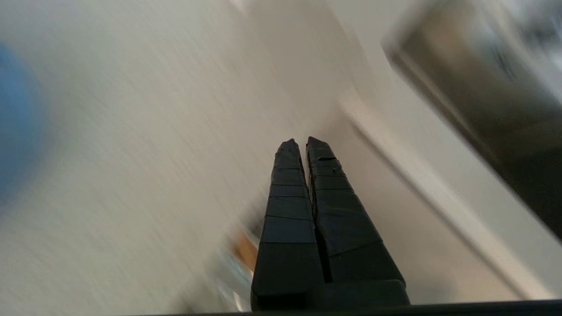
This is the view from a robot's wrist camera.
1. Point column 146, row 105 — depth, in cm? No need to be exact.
27 cm.
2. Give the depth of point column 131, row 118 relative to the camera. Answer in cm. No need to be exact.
26 cm.
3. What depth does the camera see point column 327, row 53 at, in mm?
372 mm.
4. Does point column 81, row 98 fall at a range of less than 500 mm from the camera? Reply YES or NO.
YES.
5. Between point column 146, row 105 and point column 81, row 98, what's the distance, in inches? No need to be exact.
2 in.
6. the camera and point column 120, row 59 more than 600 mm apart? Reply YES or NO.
NO.
